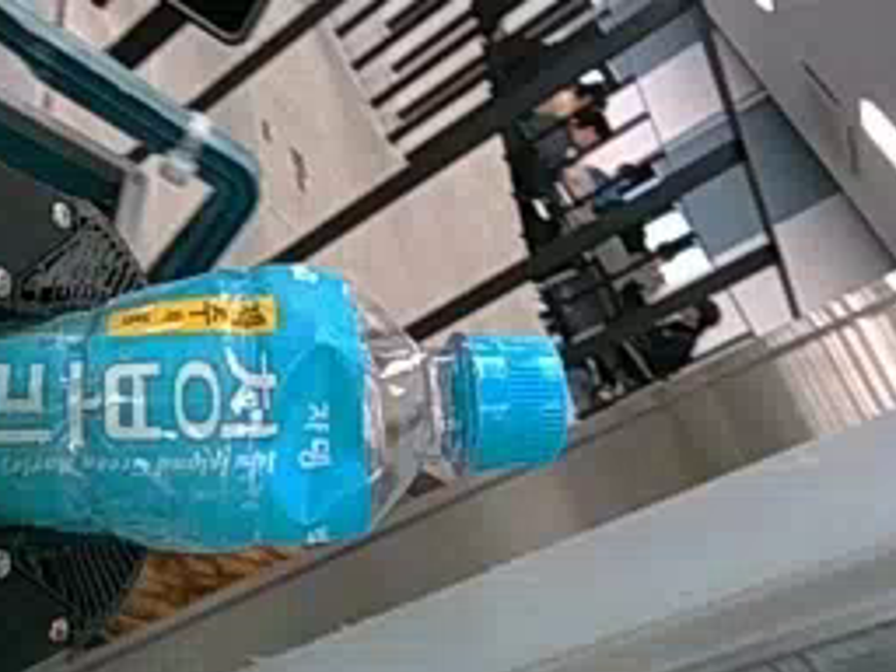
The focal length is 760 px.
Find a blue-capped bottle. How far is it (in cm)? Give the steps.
Position in the image: (222, 414)
Endpoints: (154, 290), (173, 548)
Span in pixels = √((173 − 154)² + (548 − 290)²) = 259 px
Actual span ≈ 5.3 cm
Depth = focal length × actual span ÷ span in pixels = 760 × 5.3 ÷ 259 = 15.6 cm
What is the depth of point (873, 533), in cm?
23.1
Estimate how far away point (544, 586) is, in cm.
28.2
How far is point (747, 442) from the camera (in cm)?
74.6
